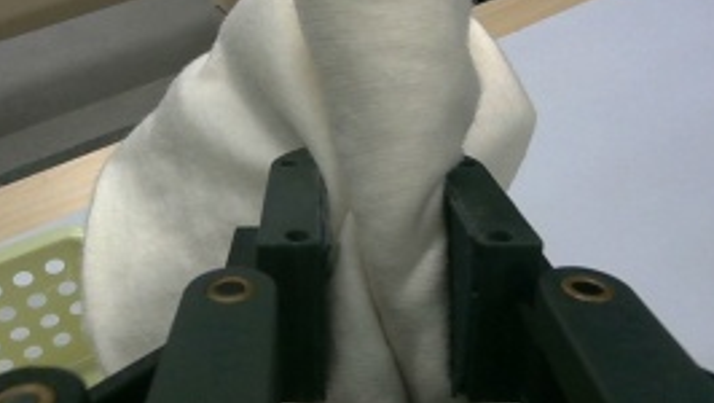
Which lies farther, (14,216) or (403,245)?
(14,216)

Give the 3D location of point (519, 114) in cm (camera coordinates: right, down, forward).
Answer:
(3.5, -1.9, 12.6)

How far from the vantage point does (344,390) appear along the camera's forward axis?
3.78 inches

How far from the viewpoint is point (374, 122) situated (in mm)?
88

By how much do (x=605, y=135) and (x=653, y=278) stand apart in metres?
0.13

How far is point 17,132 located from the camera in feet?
5.60

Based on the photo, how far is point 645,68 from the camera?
1.593 ft

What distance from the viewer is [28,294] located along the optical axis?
0.28m

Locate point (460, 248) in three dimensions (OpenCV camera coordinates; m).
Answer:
(0.015, 0.007, 0.085)

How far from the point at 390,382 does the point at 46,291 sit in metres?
0.25

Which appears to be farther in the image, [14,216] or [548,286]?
[14,216]

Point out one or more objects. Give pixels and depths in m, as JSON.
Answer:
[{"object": "cloth", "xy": [347, 103], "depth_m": 0.089}]

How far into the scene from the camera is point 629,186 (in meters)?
0.39

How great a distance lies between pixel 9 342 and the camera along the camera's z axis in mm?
289

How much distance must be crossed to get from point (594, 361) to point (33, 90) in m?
2.18

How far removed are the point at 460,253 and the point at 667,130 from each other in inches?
15.88

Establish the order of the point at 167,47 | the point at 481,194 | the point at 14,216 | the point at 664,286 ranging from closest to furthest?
the point at 481,194
the point at 664,286
the point at 14,216
the point at 167,47

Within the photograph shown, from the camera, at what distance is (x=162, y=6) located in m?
2.30
